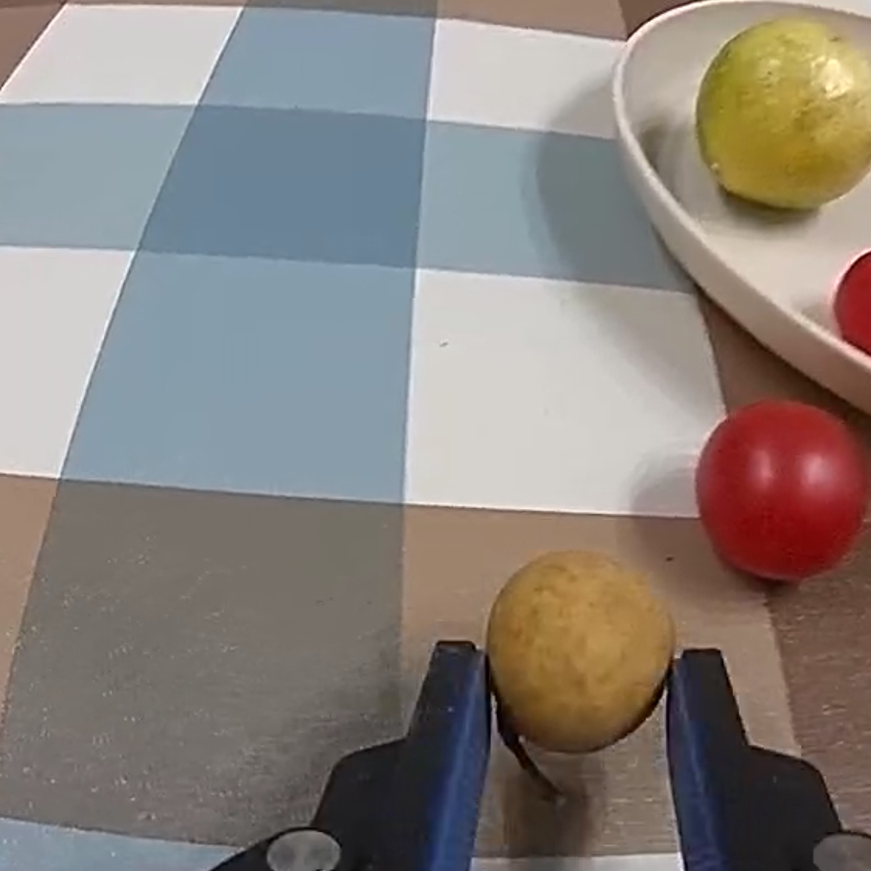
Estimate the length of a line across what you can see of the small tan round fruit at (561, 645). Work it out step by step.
True size ≈ 2.5 cm
Edge pixels: (509, 580), (632, 732)
Size in pixels = sqrt((632 - 509)^2 + (732 - 580)^2) = 196 px
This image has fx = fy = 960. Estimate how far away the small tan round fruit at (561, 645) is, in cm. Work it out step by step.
Distance from the camera = focal length * true size / size in pixels = 960 * 2.5 / 196 = 12.2 cm
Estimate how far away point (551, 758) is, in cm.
14.2
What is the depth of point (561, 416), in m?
0.190
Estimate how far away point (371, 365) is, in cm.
18.9
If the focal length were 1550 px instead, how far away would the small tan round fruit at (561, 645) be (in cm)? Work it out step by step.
Distance from the camera = focal length * true size / size in pixels = 1550 * 2.5 / 196 = 19.8 cm
